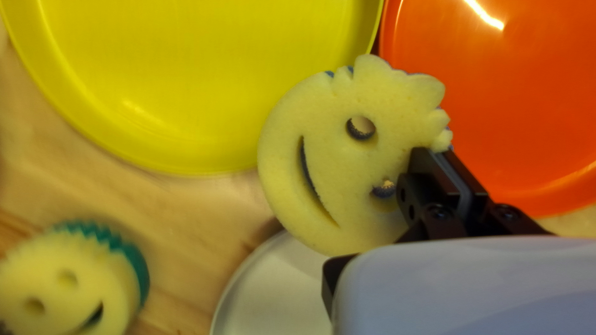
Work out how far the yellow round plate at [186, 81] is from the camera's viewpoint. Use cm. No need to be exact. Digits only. 25
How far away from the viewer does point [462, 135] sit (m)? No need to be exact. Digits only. 0.26
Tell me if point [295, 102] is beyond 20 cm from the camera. no
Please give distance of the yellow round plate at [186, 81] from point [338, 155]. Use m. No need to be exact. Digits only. 0.15
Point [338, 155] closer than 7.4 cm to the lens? no
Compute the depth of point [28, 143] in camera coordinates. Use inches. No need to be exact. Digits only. 10
